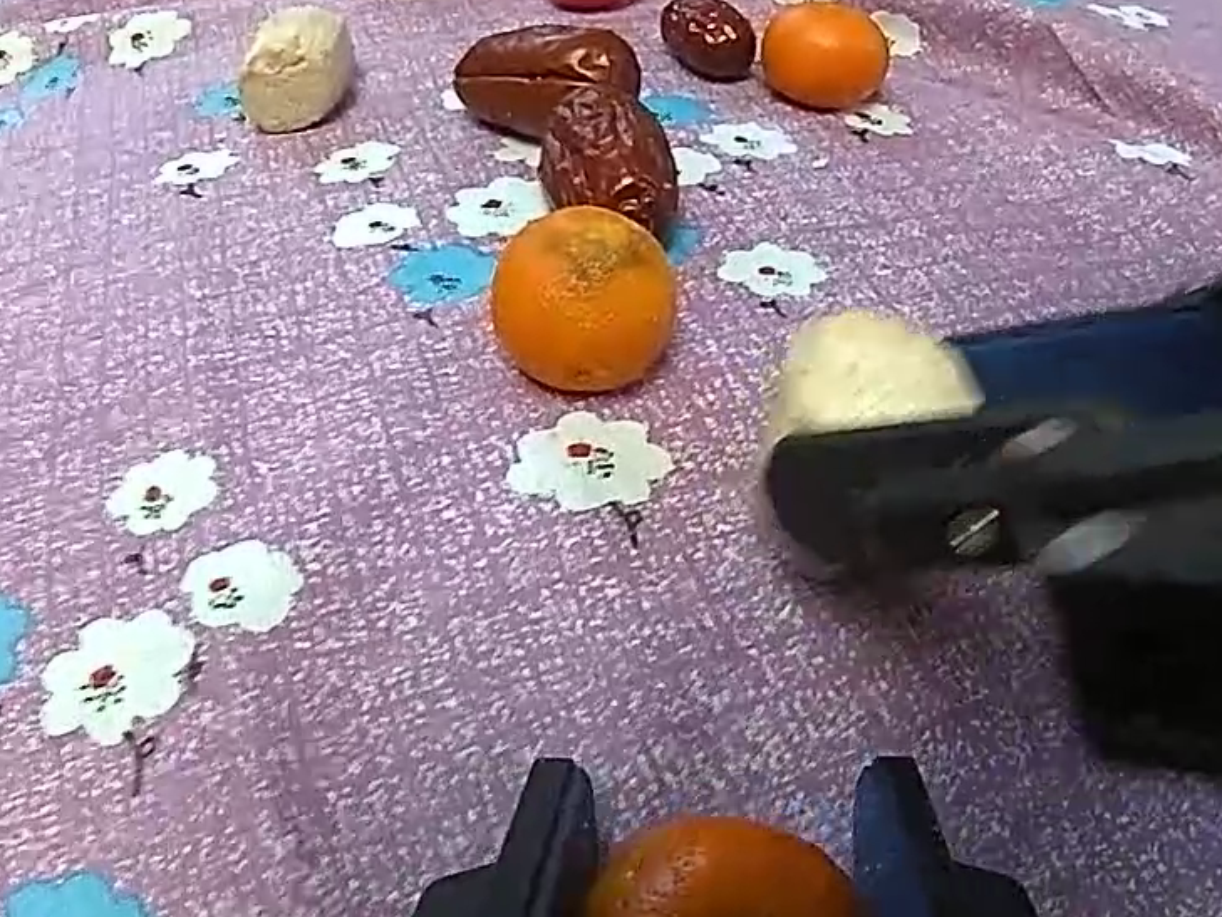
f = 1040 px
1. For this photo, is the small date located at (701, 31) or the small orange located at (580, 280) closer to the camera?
the small orange
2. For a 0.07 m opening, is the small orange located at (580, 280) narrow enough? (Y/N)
Y
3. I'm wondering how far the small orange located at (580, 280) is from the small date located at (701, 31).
0.132 m
